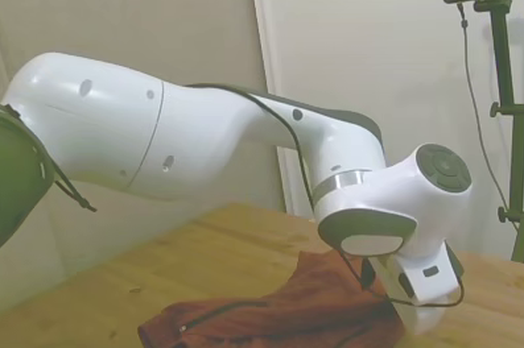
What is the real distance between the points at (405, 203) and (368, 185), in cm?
4.4
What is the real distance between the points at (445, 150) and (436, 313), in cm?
21.9
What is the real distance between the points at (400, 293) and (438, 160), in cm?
22.4
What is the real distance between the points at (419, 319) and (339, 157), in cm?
23.5
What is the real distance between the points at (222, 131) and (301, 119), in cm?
14.6
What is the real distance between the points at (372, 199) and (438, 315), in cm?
21.3
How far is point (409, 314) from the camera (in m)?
0.682
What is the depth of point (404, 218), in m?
0.563
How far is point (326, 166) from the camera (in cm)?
59.6
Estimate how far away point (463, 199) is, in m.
0.564
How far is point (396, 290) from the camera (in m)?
0.703
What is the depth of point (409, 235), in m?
0.575
